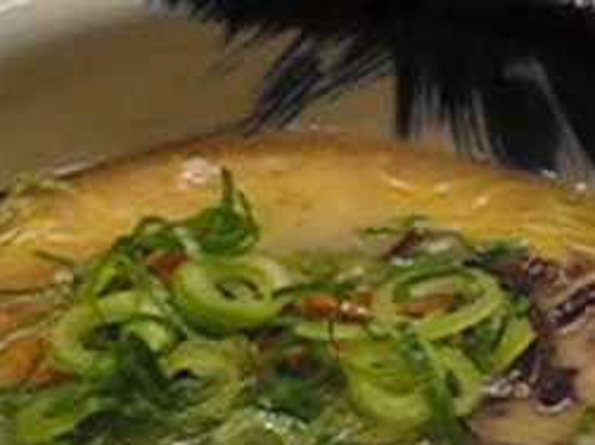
approx. length of the sliced green onion at 451,285 - 0.022 m
estimated depth of the sliced green onion at 451,285 - 0.558 m
